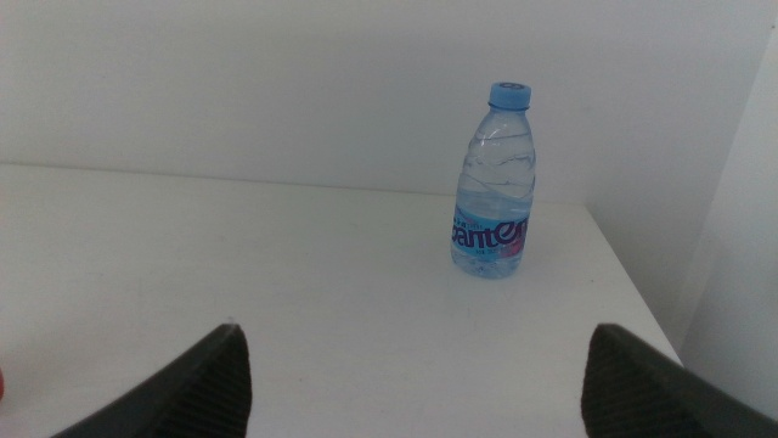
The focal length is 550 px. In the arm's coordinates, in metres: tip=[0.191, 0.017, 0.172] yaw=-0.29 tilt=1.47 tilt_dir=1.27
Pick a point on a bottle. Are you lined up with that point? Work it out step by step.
Bottle: pixel (495, 187)
Going straight down, the gripper lands: below the picture
Error right in the picture ~ 0.088 m
Error up in the picture ~ 0.320 m
Picture right, in the arm's axes = (cos(yaw), sin(yaw)) = (cos(-0.29), sin(-0.29)) = (0.958, -0.286)
Picture up, in the arm's axes = (-sin(yaw), cos(yaw)) = (0.286, 0.958)
Move = error right * picture right + error up * picture up = 0.088 * (0.958, -0.286) + 0.320 * (0.286, 0.958) = (0.176, 0.281) m
New position = tip + move = (0.191, 0.017) + (0.176, 0.281) = (0.367, 0.298) m
Distance to move = sqrt(0.176**2 + 0.281**2) = 0.332 m
Lined up (within 0.02 m)? 0.332 >= 0.02, so no
